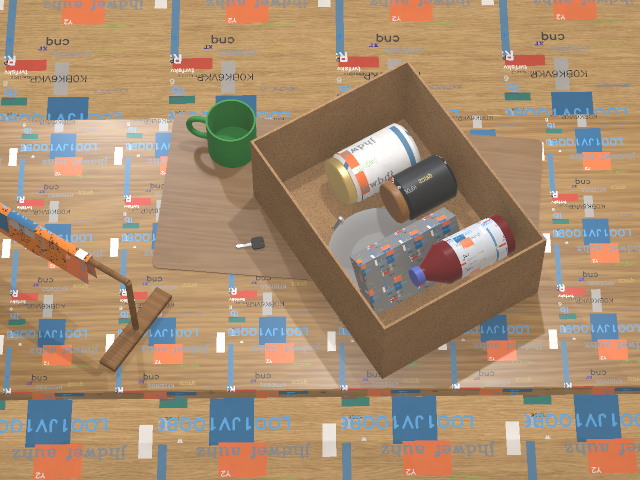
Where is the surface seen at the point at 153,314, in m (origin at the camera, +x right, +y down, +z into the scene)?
(-0.269, 0.120, 3.477)

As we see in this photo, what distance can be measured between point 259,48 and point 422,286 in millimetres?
1565

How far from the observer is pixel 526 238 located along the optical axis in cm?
342.3

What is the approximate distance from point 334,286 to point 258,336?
0.156 meters

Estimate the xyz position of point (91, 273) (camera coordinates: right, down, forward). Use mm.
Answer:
(-362, 53, 3419)

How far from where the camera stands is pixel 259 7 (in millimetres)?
4962

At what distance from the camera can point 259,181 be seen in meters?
3.521

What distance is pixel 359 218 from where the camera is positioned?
3.554 m

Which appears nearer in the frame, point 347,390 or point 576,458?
point 347,390

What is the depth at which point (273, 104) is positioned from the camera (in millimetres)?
4828

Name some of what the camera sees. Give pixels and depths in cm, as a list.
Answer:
- jar [418, 189]: 349.0 cm
- box [397, 258]: 341.1 cm

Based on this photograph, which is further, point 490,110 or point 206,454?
point 490,110

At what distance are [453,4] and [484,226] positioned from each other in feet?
5.355

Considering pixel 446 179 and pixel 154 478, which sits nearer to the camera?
pixel 446 179

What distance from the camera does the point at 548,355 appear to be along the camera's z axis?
11.319 feet

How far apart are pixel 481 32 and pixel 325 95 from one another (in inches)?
15.57

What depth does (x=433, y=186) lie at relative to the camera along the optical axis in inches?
137.67

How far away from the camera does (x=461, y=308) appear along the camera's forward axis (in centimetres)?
338.3
